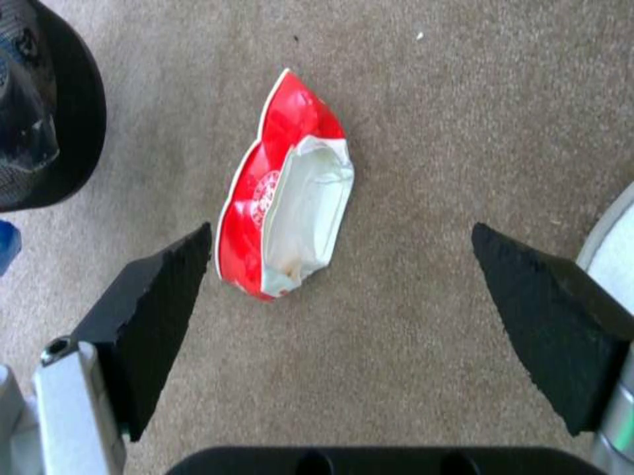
<question>How far is the crushed red-and-white paper cup at (284, 198) from where the picture was taken?
A. 0.229 m
B. 0.487 m</question>
<answer>A</answer>
<question>Which of these two is further from the camera: point (155, 444), point (508, 87)?
A. point (508, 87)
B. point (155, 444)</question>
<answer>B</answer>
<question>camera to point (371, 373) distance pls
A. 0.149 m
B. 0.360 m
C. 0.232 m</question>
<answer>C</answer>
<question>How far back from the lens is point (500, 403)?
A. 0.082 m
B. 0.127 m
C. 0.197 m</question>
<answer>C</answer>
<question>Point (115, 63) is less than 0.2 m from camera, true?
A. No
B. Yes</question>
<answer>A</answer>
<question>How far is point (376, 45) from me, looking through this camera?
A. 0.818 m
B. 1.429 m
C. 0.468 m
D. 0.268 m</question>
<answer>D</answer>
